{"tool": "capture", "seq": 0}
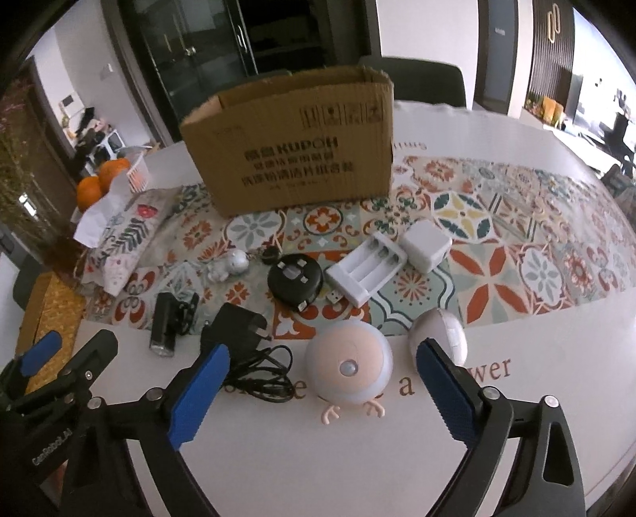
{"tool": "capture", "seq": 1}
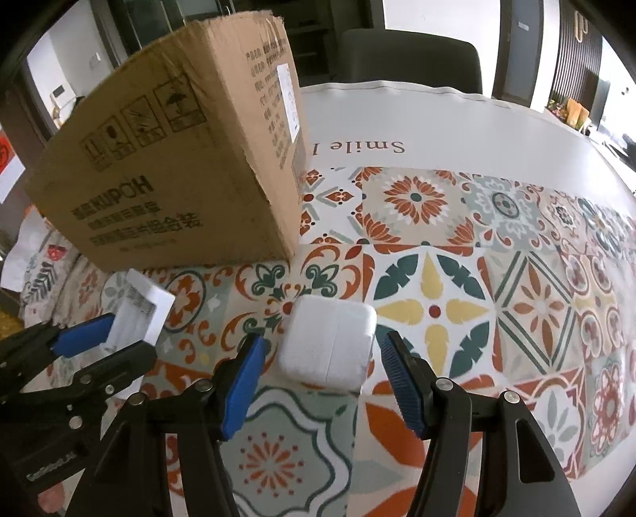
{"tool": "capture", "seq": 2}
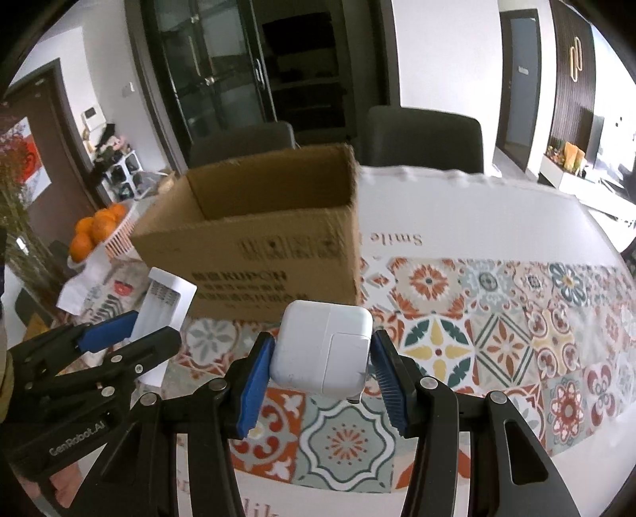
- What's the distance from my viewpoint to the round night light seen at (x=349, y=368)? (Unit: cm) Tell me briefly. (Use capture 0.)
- 17.0 centimeters.
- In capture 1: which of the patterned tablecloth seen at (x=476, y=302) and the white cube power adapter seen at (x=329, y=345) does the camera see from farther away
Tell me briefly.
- The patterned tablecloth lies farther out.
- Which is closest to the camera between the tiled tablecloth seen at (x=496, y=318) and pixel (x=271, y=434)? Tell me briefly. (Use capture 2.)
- Pixel (x=271, y=434), by the look of it.
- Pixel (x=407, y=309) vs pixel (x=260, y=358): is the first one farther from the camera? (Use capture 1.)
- Yes.
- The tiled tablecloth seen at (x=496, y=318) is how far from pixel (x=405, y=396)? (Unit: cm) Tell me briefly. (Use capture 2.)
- I'd say 25.8 centimeters.
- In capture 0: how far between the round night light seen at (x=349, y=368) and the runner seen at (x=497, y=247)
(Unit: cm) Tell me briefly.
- My estimate is 22.9 centimeters.
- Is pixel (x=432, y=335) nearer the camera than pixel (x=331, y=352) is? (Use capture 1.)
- No.
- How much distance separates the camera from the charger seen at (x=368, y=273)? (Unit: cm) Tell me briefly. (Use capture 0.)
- 23.9 centimeters.
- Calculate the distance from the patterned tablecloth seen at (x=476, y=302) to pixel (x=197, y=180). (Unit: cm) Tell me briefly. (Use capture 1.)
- About 17.6 centimeters, straight-line.
